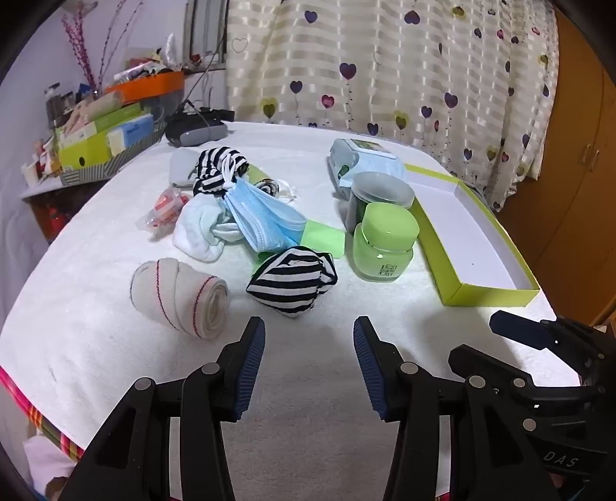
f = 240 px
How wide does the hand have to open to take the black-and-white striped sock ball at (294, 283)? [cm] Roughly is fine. To grasp the black-and-white striped sock ball at (294, 283), the gripper must open about 6 cm.
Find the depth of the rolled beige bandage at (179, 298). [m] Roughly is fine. Along the camera's viewing axis, the rolled beige bandage at (179, 298) is 0.13 m out.
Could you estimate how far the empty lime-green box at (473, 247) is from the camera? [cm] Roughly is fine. The empty lime-green box at (473, 247) appears at a camera distance of 27 cm.
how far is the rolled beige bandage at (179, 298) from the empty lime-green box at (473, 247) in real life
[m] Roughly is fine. The real-world distance between the empty lime-green box at (473, 247) and the rolled beige bandage at (179, 298) is approximately 0.35 m.
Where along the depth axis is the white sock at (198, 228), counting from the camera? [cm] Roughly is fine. The camera sees the white sock at (198, 228) at a depth of 19 cm.
